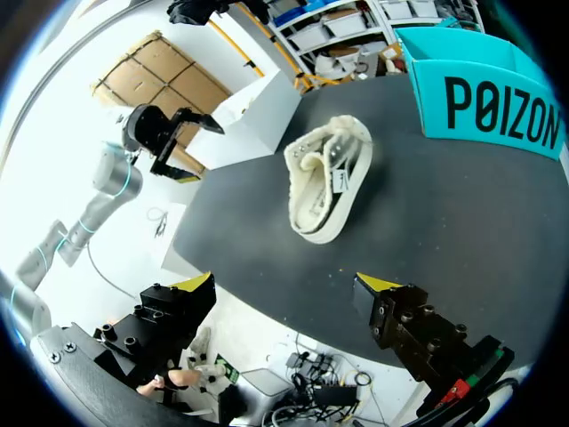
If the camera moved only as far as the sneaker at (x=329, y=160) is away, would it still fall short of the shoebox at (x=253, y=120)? yes
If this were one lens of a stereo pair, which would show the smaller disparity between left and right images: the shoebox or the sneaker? the shoebox
